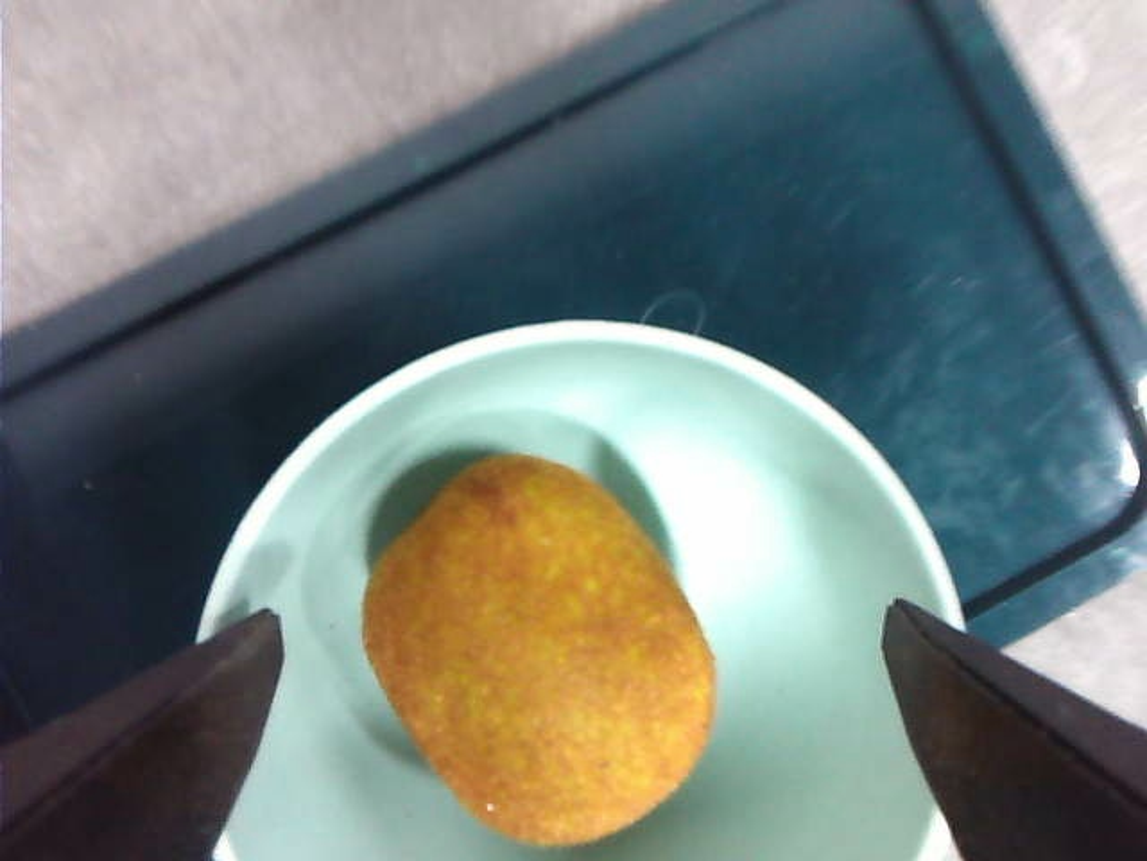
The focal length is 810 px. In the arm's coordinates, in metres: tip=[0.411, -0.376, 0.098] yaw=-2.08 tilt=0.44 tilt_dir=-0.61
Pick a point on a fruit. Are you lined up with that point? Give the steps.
Fruit: at (536, 650)
Where the gripper would land: (586, 607)
Offset right in the image ≈ -0.009 m
Offset up in the image ≈ -0.006 m
Image right, in the arm's axes = (cos(yaw), sin(yaw)) = (cos(-2.08), sin(-2.08)) = (-0.487, -0.873)
Image up, in the arm's axes = (-sin(yaw), cos(yaw)) = (0.873, -0.487)
Move = offset right * image right + offset up * image up = -0.009 * (-0.487, -0.873) + (-0.006) * (0.873, -0.487) = (-0.001, 0.011) m
Goal = tip + move = (0.411, -0.376) + (-0.001, 0.011) = (0.410, -0.365) m
Length of the move = sqrt((-0.001)^2 + 0.011^2) = 0.011 m
Lined up (within 0.02 m)? 0.011 < 0.02, so yes
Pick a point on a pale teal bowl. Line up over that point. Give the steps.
Pale teal bowl: at (807, 540)
Where the gripper would land: (586, 607)
Offset right in the image ≈ 0.046 m
Offset up in the image ≈ 0.011 m
Image right, in the arm's axes = (cos(yaw), sin(yaw)) = (cos(-2.08), sin(-2.08)) = (-0.487, -0.873)
Image up, in the arm's axes = (-sin(yaw), cos(yaw)) = (0.873, -0.487)
Move = offset right * image right + offset up * image up = 0.046 * (-0.487, -0.873) + 0.011 * (0.873, -0.487) = (-0.013, -0.046) m
Goal = tip + move = (0.411, -0.376) + (-0.013, -0.046) = (0.398, -0.422) m
Length of the move = sqrt((-0.013)^2 + (-0.046)^2) = 0.048 m
Lined up to begin with (within 0.02 m)? 0.048 >= 0.02, so no
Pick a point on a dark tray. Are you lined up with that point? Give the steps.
Dark tray: at (536, 232)
Where the gripper would land: (586, 607)
Offset right in the image ≈ -0.009 m
Offset up in the image ≈ 0.082 m
Image right, in the arm's axes = (cos(yaw), sin(yaw)) = (cos(-2.08), sin(-2.08)) = (-0.487, -0.873)
Image up, in the arm's axes = (-sin(yaw), cos(yaw)) = (0.873, -0.487)
Move = offset right * image right + offset up * image up = -0.009 * (-0.487, -0.873) + 0.082 * (0.873, -0.487) = (0.076, -0.032) m
Goal = tip + move = (0.411, -0.376) + (0.076, -0.032) = (0.487, -0.408) m
Length of the move = sqrt(0.076^2 + (-0.032)^2) = 0.082 m
Lined up (within 0.02 m)? 0.082 >= 0.02, so no
